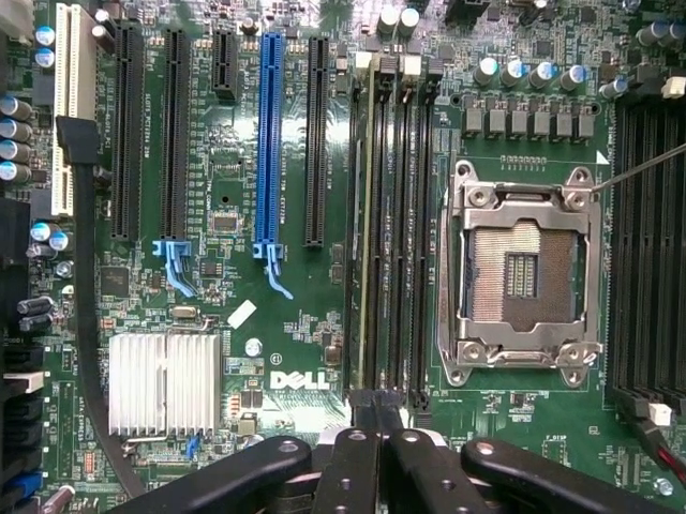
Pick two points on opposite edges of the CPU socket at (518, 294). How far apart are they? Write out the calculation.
Physical span: about 8.4 cm
Edges: (518, 367), (520, 183)
Span in pixels = sqrt((520 - 518)^2 + (367 - 183)^2) = 184 px
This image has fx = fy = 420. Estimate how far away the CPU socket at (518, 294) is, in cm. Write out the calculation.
Distance = focal length * physical span / span in pixels = 420 * 8.4 / 184 = 19.2 cm
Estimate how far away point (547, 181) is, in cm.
19.6
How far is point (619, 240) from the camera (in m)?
0.195
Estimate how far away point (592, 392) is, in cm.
19.8
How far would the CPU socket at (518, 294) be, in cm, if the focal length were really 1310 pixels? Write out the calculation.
Distance = focal length * physical span / span in pixels = 1310 * 8.4 / 184 = 59.8 cm
